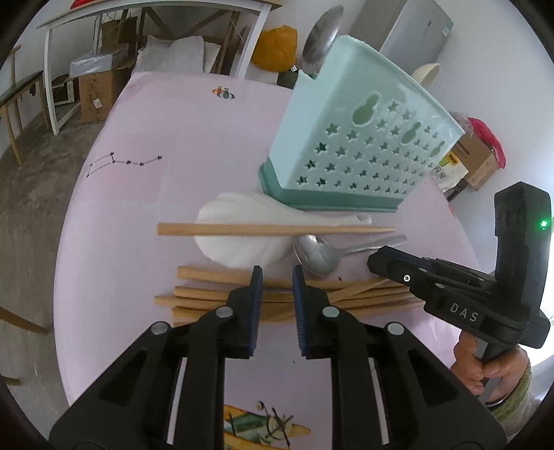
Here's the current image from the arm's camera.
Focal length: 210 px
[INFO] the yellow bag at (x=275, y=48) camera distance (inches): 46.0
[INFO] the mint-green star-holed utensil caddy at (x=353, y=138) distance from lens (inches): 5.4
[INFO] estimated 3D distance, the mint-green star-holed utensil caddy at (x=353, y=138) to the single wooden chopstick at (x=277, y=229) (inches): 3.4
[INFO] the yellow bag at (x=275, y=48) ↔ the metal spoon at (x=317, y=254) distance (inches): 64.0
[INFO] camera range to the pink table at (x=155, y=207) (inches): 5.6
[INFO] distance from camera to the white-framed table at (x=254, y=41) (inches): 24.0
